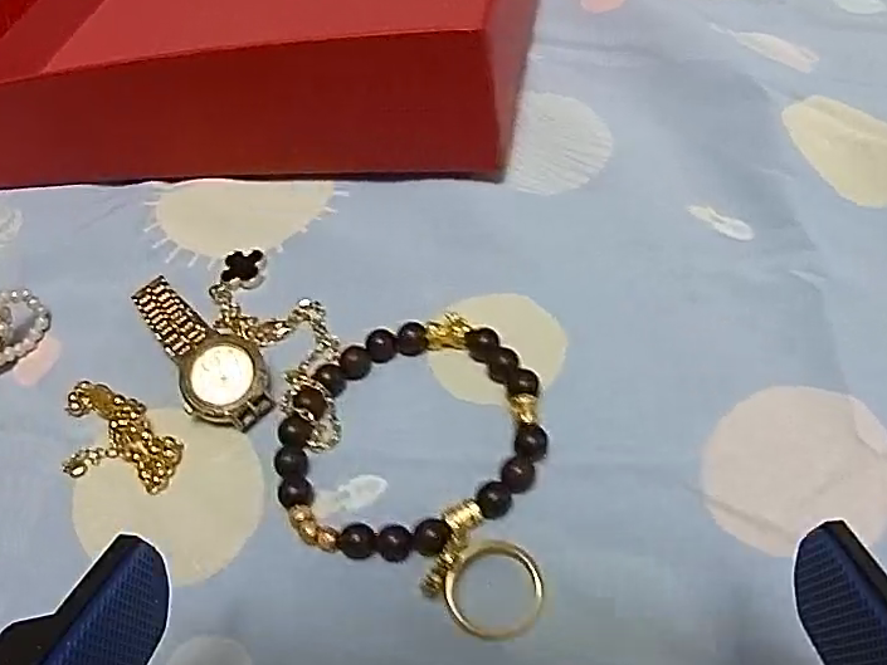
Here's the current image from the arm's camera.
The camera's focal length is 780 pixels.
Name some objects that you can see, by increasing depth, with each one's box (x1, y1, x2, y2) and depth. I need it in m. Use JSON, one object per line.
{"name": "dark bead bracelet", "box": [274, 314, 550, 640], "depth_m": 0.158}
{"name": "gold chain", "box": [63, 381, 184, 494], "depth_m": 0.178}
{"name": "gold wristwatch", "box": [132, 277, 274, 431], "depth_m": 0.185}
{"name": "gold chain", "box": [209, 275, 341, 451], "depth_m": 0.205}

